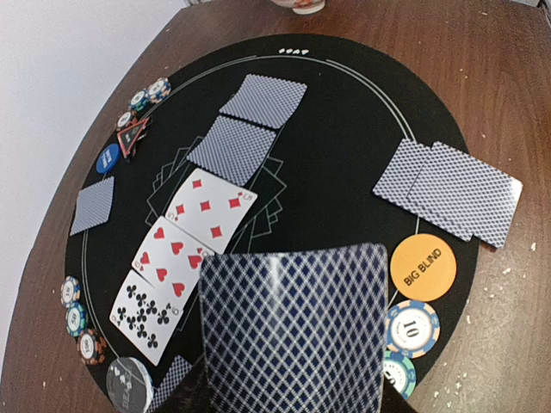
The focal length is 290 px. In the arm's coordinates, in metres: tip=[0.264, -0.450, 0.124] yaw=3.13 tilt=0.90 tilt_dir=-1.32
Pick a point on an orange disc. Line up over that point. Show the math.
Orange disc: at (424, 264)
Spot straight below the gripper: (286, 365)
Error right in the image ~ 0.067 m
Error up in the image ~ 0.056 m
Image right, in the arm's axes = (cos(yaw), sin(yaw)) = (cos(3.13), sin(3.13)) = (-1.000, 0.012)
Image up, in the arm's axes = (-sin(yaw), cos(yaw)) = (-0.012, -1.000)
Move = error right * image right + error up * image up = 0.067 * (-1.000, 0.012) + 0.056 * (-0.012, -1.000) = (-0.068, -0.055) m
Goal = tip + move = (0.264, -0.450) + (-0.068, -0.055) = (0.196, -0.505) m
Distance to move = sqrt((-0.068)**2 + (-0.055)**2) = 0.087 m
Already lined up (within 0.02 m)? 0.087 >= 0.02, so no
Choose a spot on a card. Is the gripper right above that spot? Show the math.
Card: at (207, 206)
Spot straight below the gripper: (286, 365)
Error right in the image ~ -0.109 m
Error up in the image ~ 0.125 m
Image right, in the arm's axes = (cos(yaw), sin(yaw)) = (cos(3.13), sin(3.13)) = (-1.000, 0.012)
Image up, in the arm's axes = (-sin(yaw), cos(yaw)) = (-0.012, -1.000)
Move = error right * image right + error up * image up = -0.109 * (-1.000, 0.012) + 0.125 * (-0.012, -1.000) = (0.107, -0.126) m
Goal = tip + move = (0.264, -0.450) + (0.107, -0.126) = (0.371, -0.576) m
Distance to move = sqrt(0.107**2 + (-0.126)**2) = 0.165 m
Lined up (within 0.02 m)? 0.165 >= 0.02, so no
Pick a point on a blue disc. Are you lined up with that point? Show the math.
Blue disc: at (108, 159)
Spot straight below the gripper: (286, 365)
Error right in the image ~ -0.295 m
Error up in the image ~ 0.226 m
Image right, in the arm's axes = (cos(yaw), sin(yaw)) = (cos(3.13), sin(3.13)) = (-1.000, 0.012)
Image up, in the arm's axes = (-sin(yaw), cos(yaw)) = (-0.012, -1.000)
Move = error right * image right + error up * image up = -0.295 * (-1.000, 0.012) + 0.226 * (-0.012, -1.000) = (0.292, -0.230) m
Goal = tip + move = (0.264, -0.450) + (0.292, -0.230) = (0.556, -0.680) m
Distance to move = sqrt(0.292**2 + (-0.230)**2) = 0.372 m
Lined up (within 0.02 m)? 0.372 >= 0.02, so no
